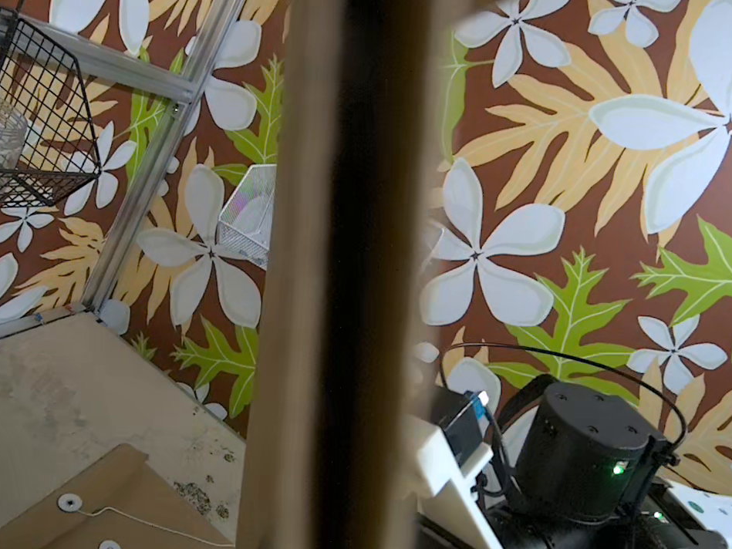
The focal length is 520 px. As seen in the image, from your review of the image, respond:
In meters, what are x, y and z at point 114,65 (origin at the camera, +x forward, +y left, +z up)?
(0.590, 0.307, 0.239)

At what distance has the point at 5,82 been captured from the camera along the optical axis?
1.631 ft

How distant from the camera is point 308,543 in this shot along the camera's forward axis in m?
0.080

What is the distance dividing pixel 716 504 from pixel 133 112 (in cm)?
76.8

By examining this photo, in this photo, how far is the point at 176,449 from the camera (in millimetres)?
692

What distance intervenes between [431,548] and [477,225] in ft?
1.661

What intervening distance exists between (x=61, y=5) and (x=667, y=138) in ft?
2.353

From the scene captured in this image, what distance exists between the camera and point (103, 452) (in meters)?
0.613

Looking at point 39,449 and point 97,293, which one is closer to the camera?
point 39,449

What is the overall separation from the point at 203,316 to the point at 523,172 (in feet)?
1.778

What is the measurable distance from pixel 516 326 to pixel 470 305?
65 millimetres

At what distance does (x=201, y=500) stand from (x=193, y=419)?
14.7cm

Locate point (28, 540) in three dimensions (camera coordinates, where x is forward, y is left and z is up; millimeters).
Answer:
(467, 327, -240)

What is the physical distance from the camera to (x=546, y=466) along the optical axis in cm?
32.4

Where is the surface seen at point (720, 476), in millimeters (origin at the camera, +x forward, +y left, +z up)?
(735, -443, -241)

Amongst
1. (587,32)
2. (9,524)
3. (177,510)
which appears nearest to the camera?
(9,524)

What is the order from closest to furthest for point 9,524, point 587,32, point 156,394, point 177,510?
point 9,524 < point 177,510 < point 587,32 < point 156,394

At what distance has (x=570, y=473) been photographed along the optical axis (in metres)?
0.316

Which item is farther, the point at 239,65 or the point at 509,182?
the point at 239,65

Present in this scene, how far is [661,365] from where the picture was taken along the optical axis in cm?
72.7

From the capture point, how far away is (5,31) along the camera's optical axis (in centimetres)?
43.3

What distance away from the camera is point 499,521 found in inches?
13.01

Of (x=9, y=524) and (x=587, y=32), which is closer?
(x=9, y=524)
